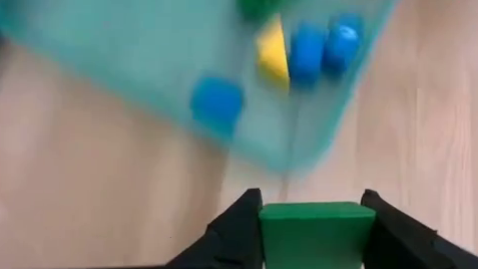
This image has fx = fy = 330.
In image pixel coordinates, with x growing rightward, does the small blue four-stud plastic brick seen at (x=345, y=35) have a smaller x value than the small blue block seen at (x=217, y=96)?
=> no
Suppose scene points in front of the lens get negative z values. Which object's z is the minimum of the two, the green block seen at (x=314, y=232) or the small blue block seen at (x=217, y=96)?
=> the small blue block
Does nudging the small blue block seen at (x=217, y=96) on its right side, as the camera sees it, move it closer or farther, relative to the small blue four-stud plastic brick seen at (x=345, y=35)?
=> farther
If the green block seen at (x=314, y=232) gets picked up only if it is not closer to the camera than the small blue four-stud plastic brick seen at (x=345, y=35), does the green block seen at (x=314, y=232) get picked up?
=> no
